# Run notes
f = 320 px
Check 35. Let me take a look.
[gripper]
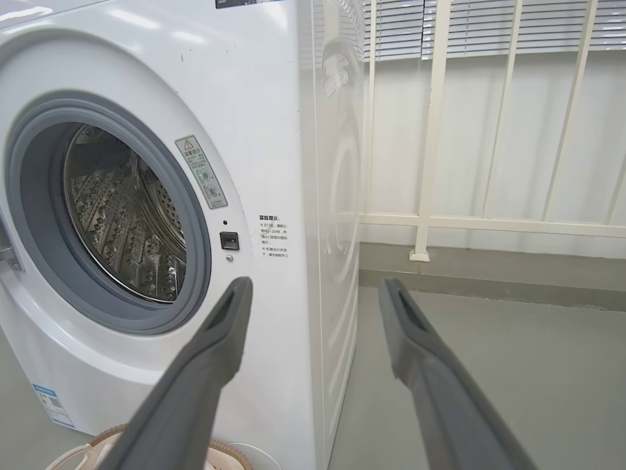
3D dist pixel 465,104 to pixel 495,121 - 112 mm
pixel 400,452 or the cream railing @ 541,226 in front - pixel 400,452
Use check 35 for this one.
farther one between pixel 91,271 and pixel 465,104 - pixel 465,104
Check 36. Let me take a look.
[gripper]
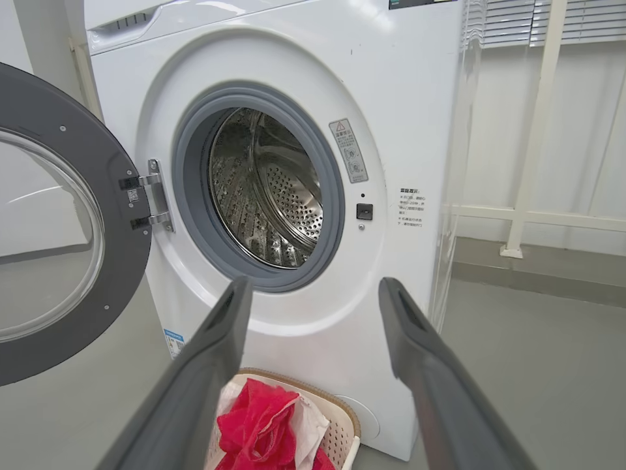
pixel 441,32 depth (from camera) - 311 mm
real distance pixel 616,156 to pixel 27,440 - 1728 mm
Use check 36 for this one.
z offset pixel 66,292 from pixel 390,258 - 72 mm
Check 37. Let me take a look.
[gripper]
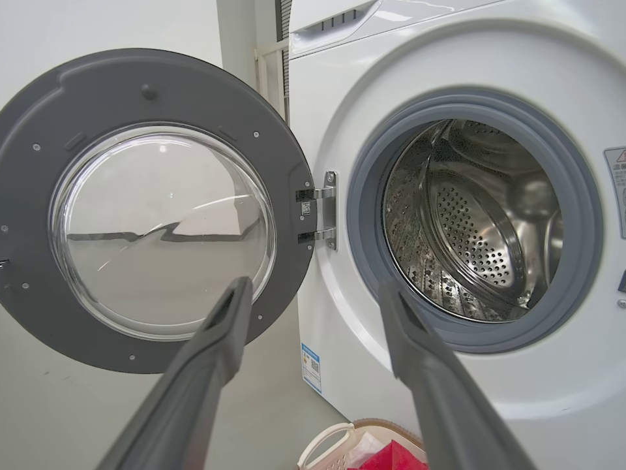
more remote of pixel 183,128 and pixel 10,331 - pixel 10,331
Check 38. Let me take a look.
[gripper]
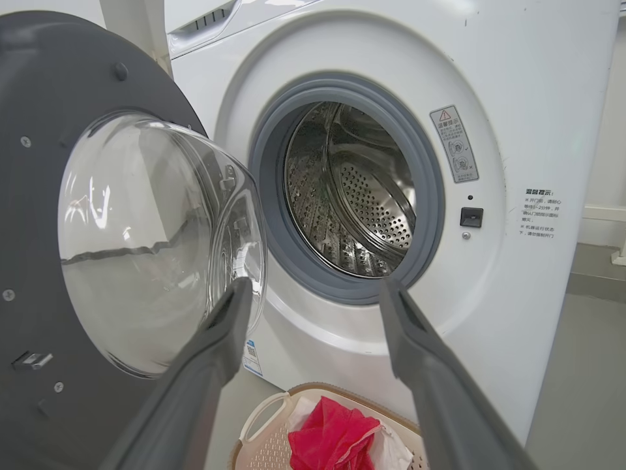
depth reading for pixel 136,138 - 280 mm
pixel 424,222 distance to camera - 385 mm
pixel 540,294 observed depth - 326 mm
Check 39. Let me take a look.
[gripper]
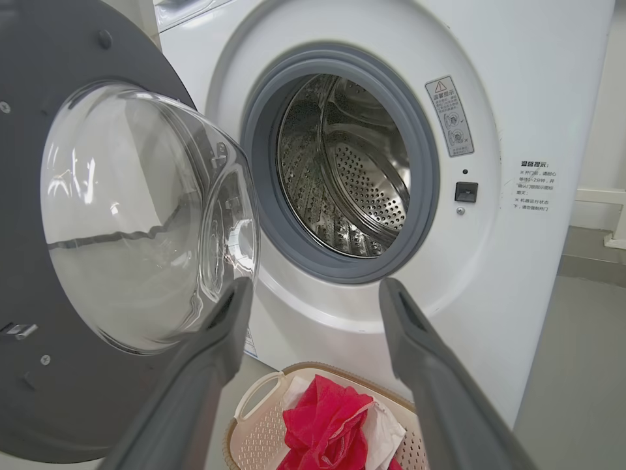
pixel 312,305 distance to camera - 574 mm
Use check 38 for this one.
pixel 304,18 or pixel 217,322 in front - pixel 217,322
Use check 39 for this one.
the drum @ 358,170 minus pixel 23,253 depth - 605 mm
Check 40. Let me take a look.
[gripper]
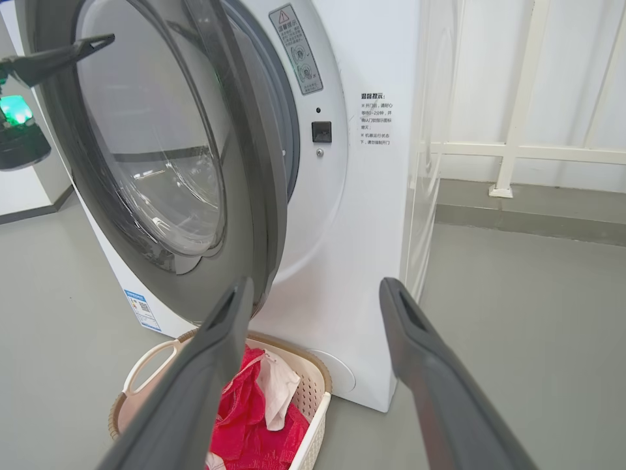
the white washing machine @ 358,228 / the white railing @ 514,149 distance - 883 mm
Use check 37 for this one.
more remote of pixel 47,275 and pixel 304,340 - pixel 304,340
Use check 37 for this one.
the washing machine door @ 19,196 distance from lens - 350 mm
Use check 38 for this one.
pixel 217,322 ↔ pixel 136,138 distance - 265 mm
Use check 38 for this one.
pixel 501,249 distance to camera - 335 mm
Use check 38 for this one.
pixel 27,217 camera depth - 196 mm
